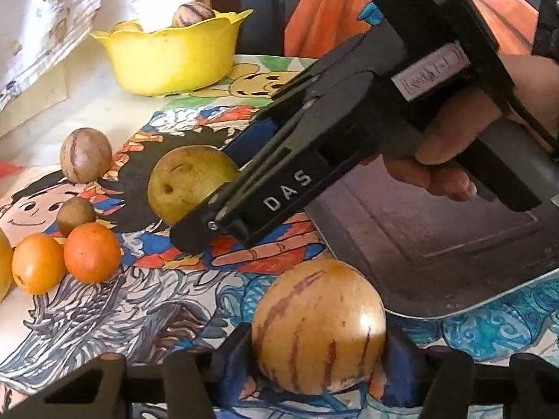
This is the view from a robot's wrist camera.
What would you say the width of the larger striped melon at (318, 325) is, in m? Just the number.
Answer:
0.05
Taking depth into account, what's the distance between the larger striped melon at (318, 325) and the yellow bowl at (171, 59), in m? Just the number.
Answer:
0.41
